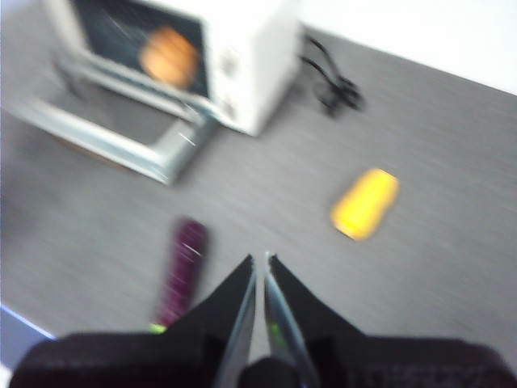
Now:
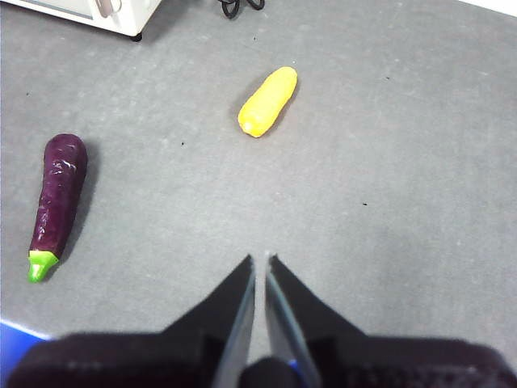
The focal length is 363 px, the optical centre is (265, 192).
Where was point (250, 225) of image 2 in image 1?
hidden
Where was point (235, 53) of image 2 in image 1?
[336, 153]
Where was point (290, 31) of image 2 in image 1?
[388, 134]
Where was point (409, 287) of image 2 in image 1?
out of view
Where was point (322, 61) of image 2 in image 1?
[419, 165]
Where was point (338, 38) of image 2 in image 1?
[436, 144]
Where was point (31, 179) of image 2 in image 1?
[158, 255]
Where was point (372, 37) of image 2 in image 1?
[471, 145]
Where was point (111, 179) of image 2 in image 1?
[220, 263]
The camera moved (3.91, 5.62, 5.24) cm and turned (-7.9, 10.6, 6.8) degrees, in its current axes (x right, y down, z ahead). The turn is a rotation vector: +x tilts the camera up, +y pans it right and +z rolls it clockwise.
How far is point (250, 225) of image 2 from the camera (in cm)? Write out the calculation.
In image 1: hidden, so can't triangulate
Estimated depth ~ 43.1 cm
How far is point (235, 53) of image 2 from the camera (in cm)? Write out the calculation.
In image 1: (336, 153)
Lens distortion: small
Corrected for the turn = (336, 153) rotated by (7.9, -10.6, -6.8) degrees = (261, 98)
Shift in y = 98 - 53 = 45 px
Pixels from centre = 98 - 192 = -94 px
Depth = (focal length * move down - pixels from centre * move ahead) / shift = (363 * 5.62 - (-94) * 5.24) / 45 = (2040.06 - (-492.56)) / 45 = 2532.62 / 45 = 56.3 cm
